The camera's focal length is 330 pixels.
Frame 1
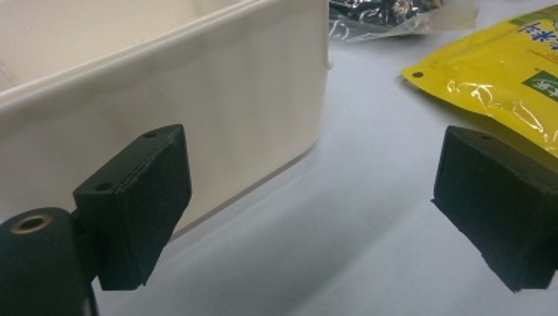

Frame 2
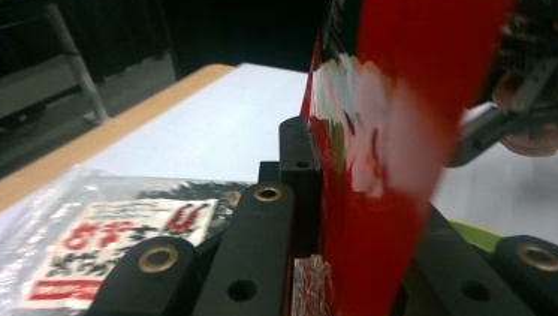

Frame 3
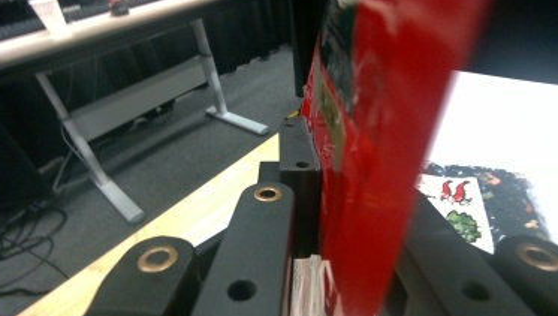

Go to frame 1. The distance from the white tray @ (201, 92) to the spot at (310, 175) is 79 millimetres.
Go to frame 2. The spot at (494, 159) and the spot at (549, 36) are 185 millimetres apart.
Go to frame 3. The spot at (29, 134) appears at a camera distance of 1544 millimetres.
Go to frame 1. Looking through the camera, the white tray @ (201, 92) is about 104 millimetres away.
